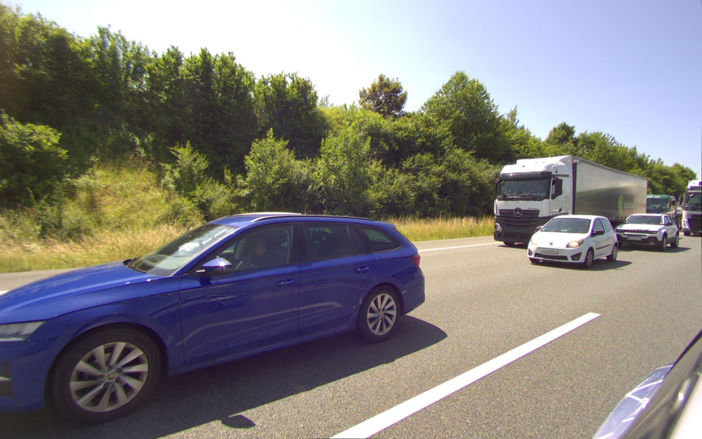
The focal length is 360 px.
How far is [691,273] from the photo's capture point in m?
9.34

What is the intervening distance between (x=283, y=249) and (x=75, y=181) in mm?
15903

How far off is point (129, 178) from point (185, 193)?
2918mm

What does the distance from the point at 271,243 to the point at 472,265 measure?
7724mm

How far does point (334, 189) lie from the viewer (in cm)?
2045

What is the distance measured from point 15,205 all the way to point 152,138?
9679 millimetres

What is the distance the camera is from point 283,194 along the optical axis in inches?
894

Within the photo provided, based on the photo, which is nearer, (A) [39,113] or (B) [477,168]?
(A) [39,113]

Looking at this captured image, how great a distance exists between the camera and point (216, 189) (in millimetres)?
17717

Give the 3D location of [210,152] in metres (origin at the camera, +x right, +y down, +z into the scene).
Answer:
(-8.22, -3.66, 21.93)

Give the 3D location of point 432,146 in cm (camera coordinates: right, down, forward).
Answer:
(724, -550, 3036)

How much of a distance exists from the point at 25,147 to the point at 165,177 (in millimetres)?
5306

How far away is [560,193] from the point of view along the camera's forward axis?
1497 cm

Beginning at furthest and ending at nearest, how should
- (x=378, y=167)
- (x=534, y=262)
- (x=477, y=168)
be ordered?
(x=477, y=168) > (x=378, y=167) > (x=534, y=262)

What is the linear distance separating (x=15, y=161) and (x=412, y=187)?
70.3 ft

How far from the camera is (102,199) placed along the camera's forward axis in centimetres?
1600

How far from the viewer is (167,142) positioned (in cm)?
2195

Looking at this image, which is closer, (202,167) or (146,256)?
(146,256)

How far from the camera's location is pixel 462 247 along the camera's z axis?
15405mm

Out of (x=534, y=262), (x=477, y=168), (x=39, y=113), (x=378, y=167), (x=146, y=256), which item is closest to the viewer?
(x=146, y=256)

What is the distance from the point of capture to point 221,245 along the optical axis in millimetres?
3246

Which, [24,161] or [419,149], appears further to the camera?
[419,149]

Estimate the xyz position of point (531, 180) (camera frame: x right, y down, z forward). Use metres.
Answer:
(8.87, -1.62, 17.39)
